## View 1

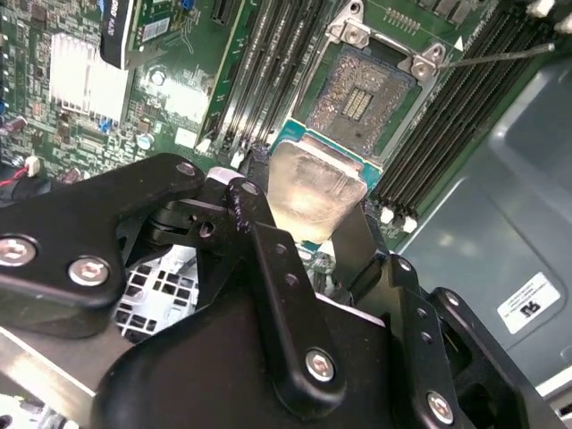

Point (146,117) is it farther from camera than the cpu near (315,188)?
Yes

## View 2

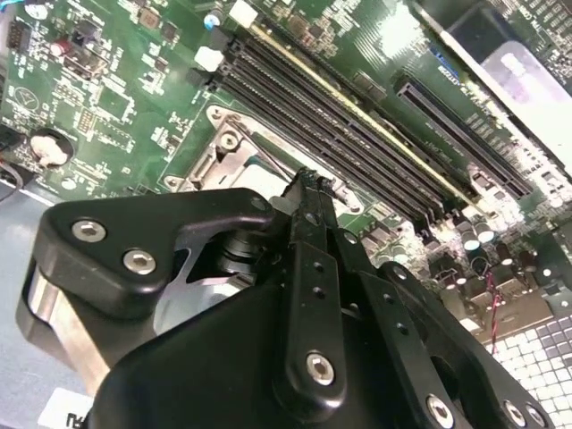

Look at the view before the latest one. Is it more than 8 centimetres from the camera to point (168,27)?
Yes

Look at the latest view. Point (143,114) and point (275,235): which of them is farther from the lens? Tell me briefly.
For point (143,114) versus point (275,235), the deeper object is point (143,114).

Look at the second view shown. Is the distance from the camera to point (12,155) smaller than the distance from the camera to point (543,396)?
No

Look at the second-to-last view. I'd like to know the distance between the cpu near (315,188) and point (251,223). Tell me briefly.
The actual distance between the cpu near (315,188) and point (251,223) is close to 5.8 centimetres.

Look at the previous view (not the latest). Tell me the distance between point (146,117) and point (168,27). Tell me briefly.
Point (168,27) lies at a distance from point (146,117) of about 7.1 centimetres.

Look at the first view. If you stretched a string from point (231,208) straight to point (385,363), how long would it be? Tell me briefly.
The distance from point (231,208) to point (385,363) is 5.8 centimetres.

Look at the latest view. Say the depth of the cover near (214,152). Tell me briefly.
The estimated depth of the cover near (214,152) from the camera is 18.6 centimetres.

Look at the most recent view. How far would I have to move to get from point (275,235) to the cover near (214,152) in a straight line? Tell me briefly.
Measured in 3D, the distance from point (275,235) to the cover near (214,152) is 9.1 centimetres.

